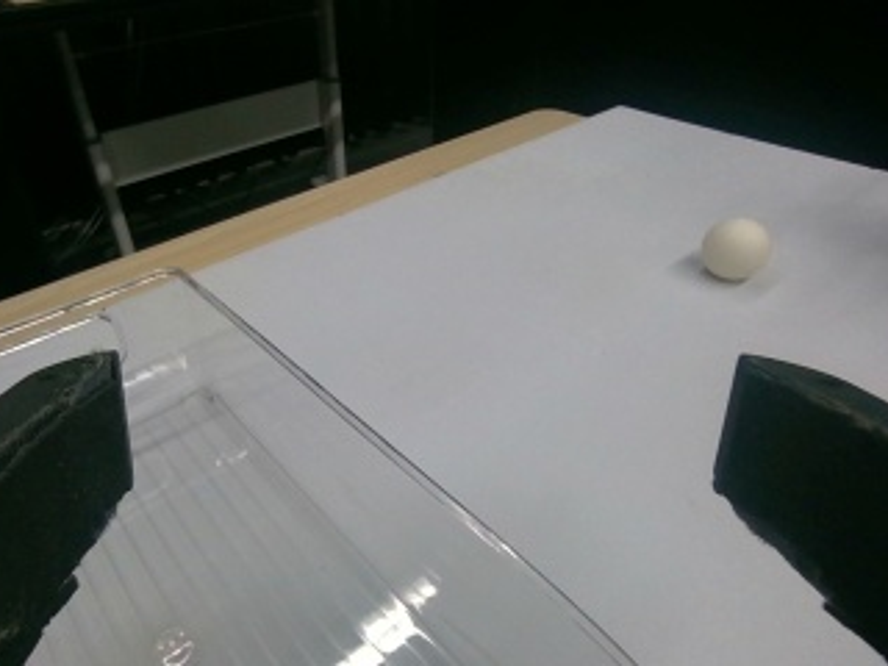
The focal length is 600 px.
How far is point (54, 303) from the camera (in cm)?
44.0
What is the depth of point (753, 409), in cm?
7.1
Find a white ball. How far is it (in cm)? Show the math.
Position in the image: (733, 251)
Endpoints: (736, 220), (736, 278)
Size in pixels = 278 - 220 = 58 px
True size: about 3.8 cm
Depth = focal length * true size / size in pixels = 600 * 3.8 / 58 = 39.3 cm
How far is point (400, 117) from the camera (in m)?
2.635
